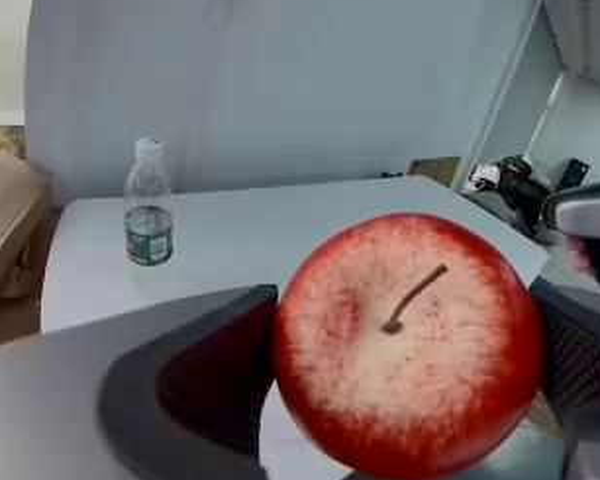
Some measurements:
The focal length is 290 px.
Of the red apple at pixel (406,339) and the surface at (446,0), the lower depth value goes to the red apple at pixel (406,339).
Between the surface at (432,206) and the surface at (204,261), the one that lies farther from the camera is the surface at (432,206).
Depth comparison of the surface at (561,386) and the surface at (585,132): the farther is the surface at (585,132).
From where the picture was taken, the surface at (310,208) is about 73.2 cm away.
